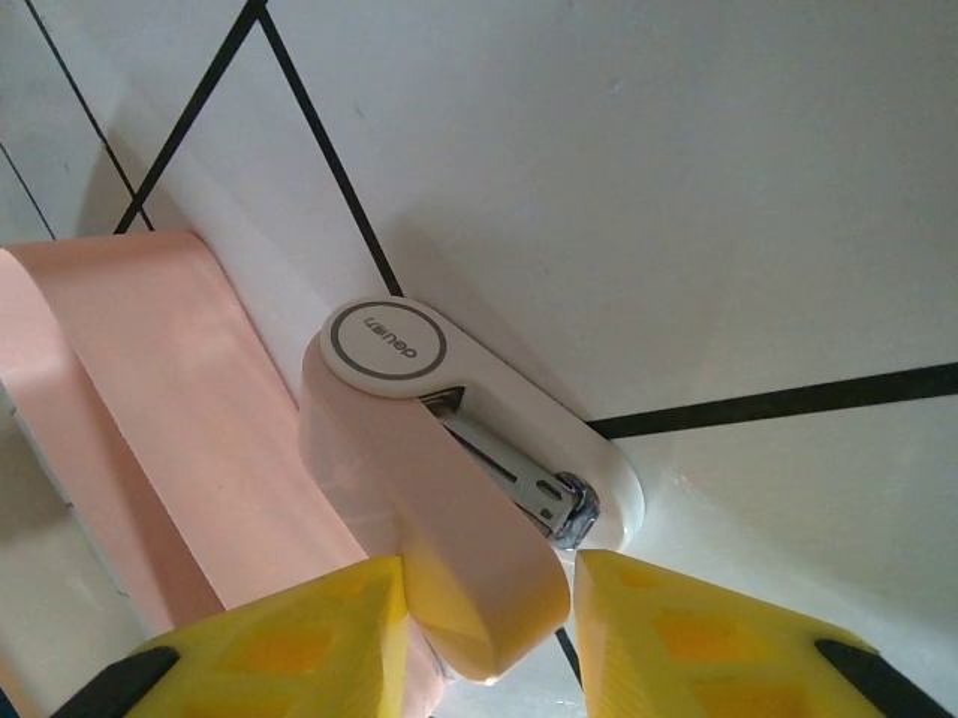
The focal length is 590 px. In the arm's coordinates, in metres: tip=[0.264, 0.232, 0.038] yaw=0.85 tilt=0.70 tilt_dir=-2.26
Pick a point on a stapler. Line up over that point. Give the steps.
Stapler: at (403, 494)
Where the gripper would land: (491, 583)
Gap right in the image ≈ -0.012 m
Gap up in the image ≈ 0.016 m
Image right, in the arm's axes = (cos(yaw), sin(yaw)) = (cos(0.85), sin(0.85)) = (0.660, 0.751)
Image up, in the arm's axes = (-sin(yaw), cos(yaw)) = (-0.751, 0.660)
Move = gap right × image right + gap up × image up = -0.012 × (0.660, 0.751) + 0.016 × (-0.751, 0.660) = (-0.020, 0.002) m
New position = tip + move = (0.264, 0.232) + (-0.020, 0.002) = (0.244, 0.234) m
Length of the move = √((-0.020)² + 0.002²) = 0.02010 m
Lined up already (within 0.02 m)? 0.02010 ≥ 0.02, so no
